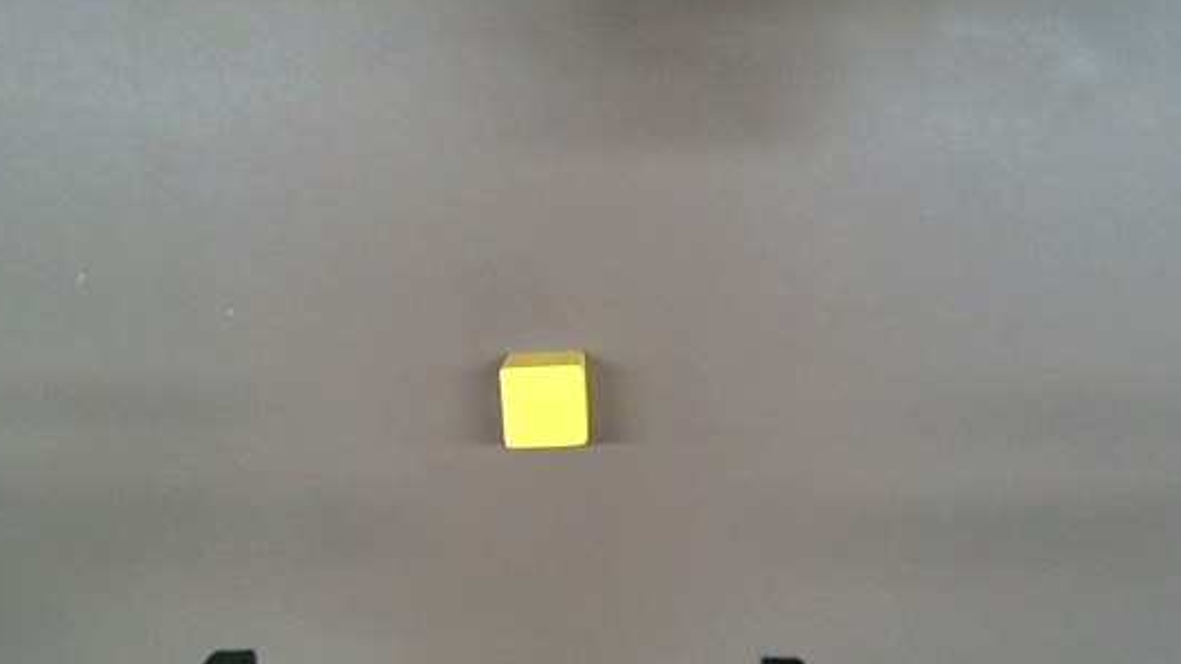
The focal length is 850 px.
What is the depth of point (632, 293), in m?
0.54
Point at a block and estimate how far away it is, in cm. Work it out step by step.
Location: (544, 403)
Opposite edges: (500, 402), (588, 398)
Size in the image = sqrt((588 - 500)^2 + (402 - 398)^2) = 88 px
Real size: about 5.2 cm
Distance from the camera = focal length * real size / size in the image = 850 * 5.2 / 88 = 50.2 cm
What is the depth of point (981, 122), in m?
0.51
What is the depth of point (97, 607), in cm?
59.3
